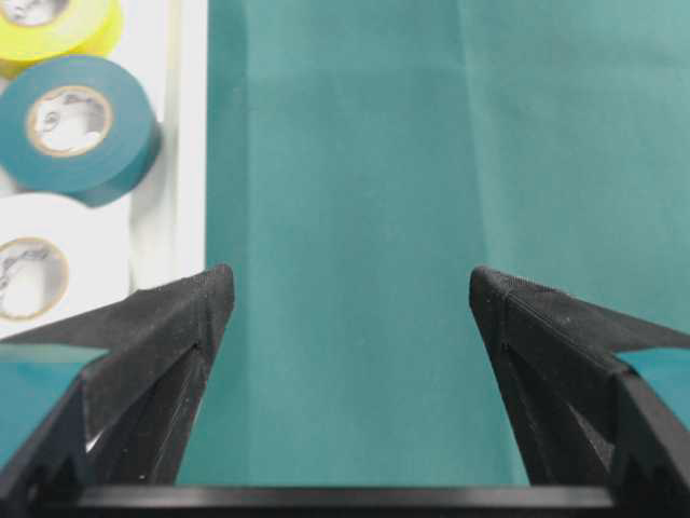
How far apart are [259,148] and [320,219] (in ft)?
0.154

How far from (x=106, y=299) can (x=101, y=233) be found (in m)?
0.029

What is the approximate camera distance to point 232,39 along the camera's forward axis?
0.348 meters

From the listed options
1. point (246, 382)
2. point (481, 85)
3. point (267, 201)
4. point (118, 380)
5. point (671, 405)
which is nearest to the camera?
point (671, 405)

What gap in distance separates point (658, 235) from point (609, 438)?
249mm

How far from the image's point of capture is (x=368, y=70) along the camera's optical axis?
34.3 cm

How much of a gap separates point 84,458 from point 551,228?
0.257 m

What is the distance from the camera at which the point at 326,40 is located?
1.146 feet

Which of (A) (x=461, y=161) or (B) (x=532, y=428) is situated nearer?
(B) (x=532, y=428)

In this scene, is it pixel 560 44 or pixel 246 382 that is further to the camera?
pixel 560 44

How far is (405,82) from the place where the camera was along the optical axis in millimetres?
341

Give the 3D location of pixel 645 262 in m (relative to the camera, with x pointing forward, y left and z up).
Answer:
(0.307, -0.140, -0.004)

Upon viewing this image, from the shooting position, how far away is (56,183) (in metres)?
0.295

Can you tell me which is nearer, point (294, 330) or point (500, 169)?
point (294, 330)

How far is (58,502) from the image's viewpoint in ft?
0.295

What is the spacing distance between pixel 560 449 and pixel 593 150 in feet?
0.774

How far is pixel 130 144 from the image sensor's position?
0.302 meters

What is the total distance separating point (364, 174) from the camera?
0.321 m

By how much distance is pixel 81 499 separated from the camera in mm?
96

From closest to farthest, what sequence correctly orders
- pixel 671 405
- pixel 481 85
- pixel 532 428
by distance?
1. pixel 671 405
2. pixel 532 428
3. pixel 481 85

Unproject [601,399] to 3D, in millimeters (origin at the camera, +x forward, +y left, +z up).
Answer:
(93, -36, -20)

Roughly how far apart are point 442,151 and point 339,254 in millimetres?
72

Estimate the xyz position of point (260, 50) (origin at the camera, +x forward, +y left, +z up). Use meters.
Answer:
(0.346, 0.037, 0.103)
